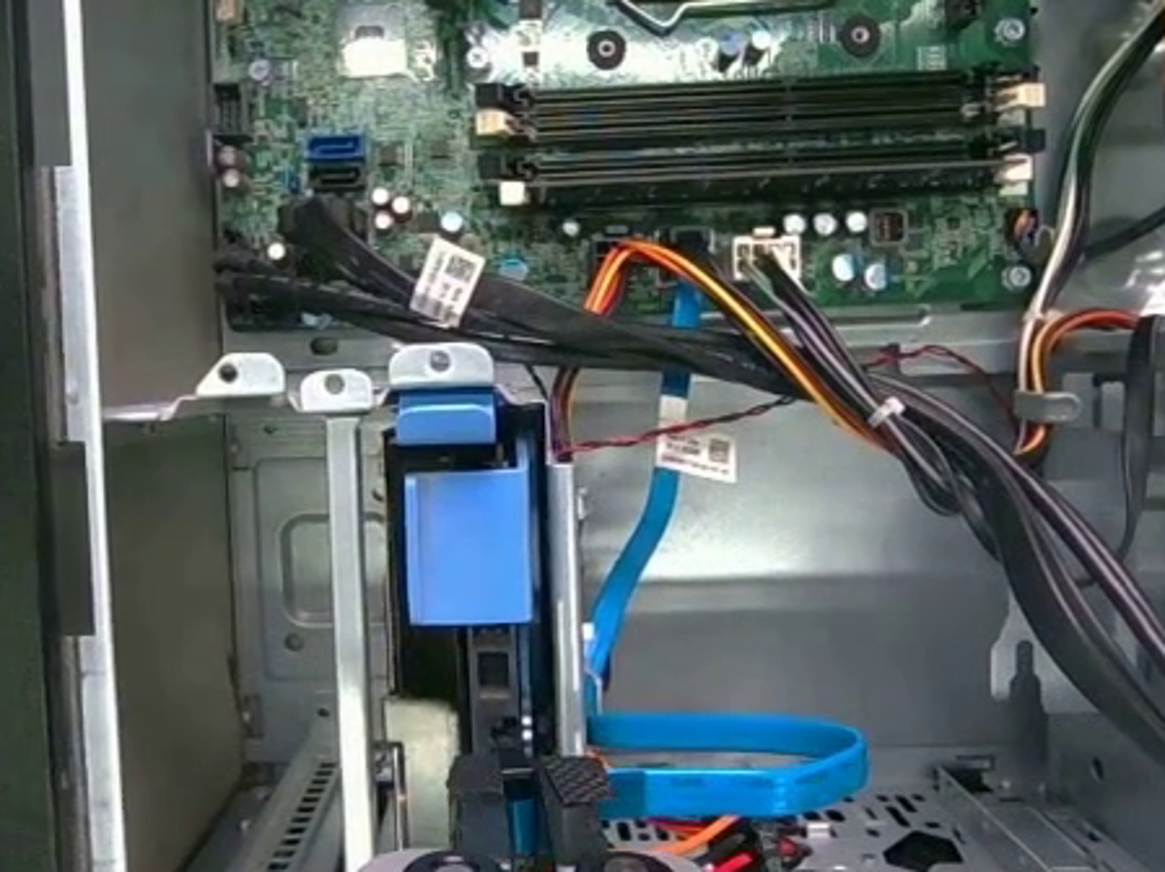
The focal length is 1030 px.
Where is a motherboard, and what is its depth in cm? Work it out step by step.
Location: (540, 16)
Edge pixels: (216, 40), (1028, 40)
Size in the image = 1028 - 216 = 812 px
Physical size ~ 24.3 cm
Depth = focal length * physical size / size in the image = 1030 * 24.3 / 812 = 30.8 cm
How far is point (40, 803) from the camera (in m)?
0.163
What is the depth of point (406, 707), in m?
0.182
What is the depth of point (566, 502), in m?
0.185
